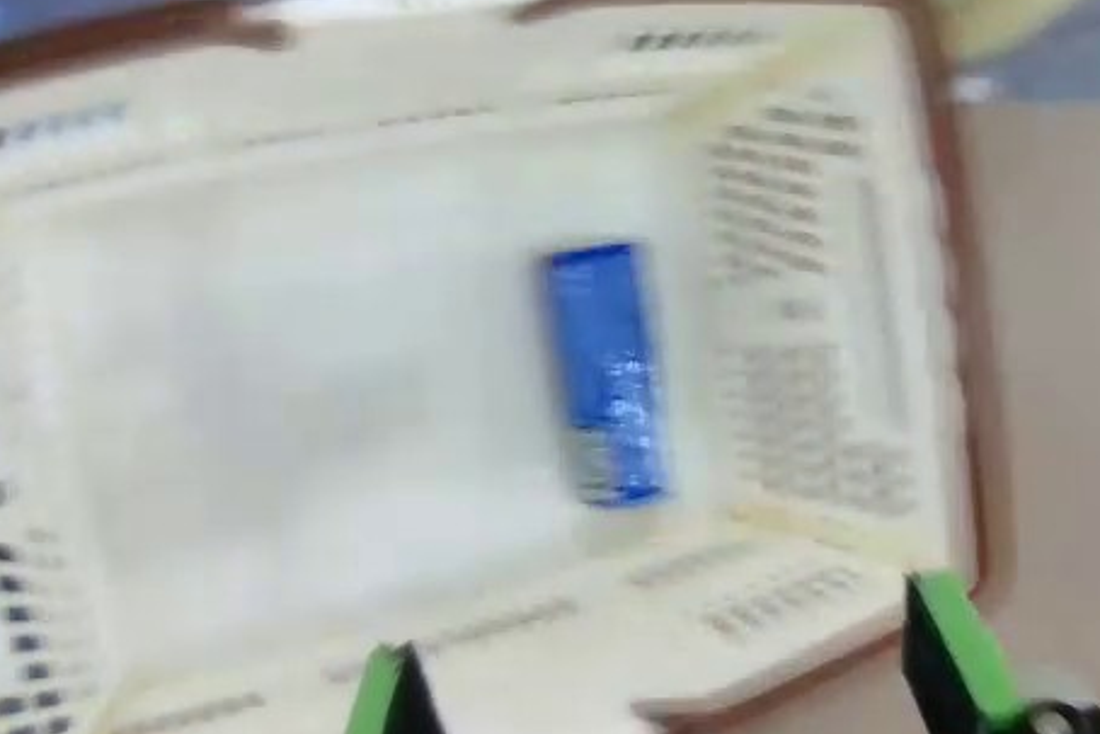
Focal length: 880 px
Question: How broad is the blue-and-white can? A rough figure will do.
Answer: 6 cm.

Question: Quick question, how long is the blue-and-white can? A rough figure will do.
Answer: 14 cm.

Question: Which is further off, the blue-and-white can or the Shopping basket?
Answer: The blue-and-white can.

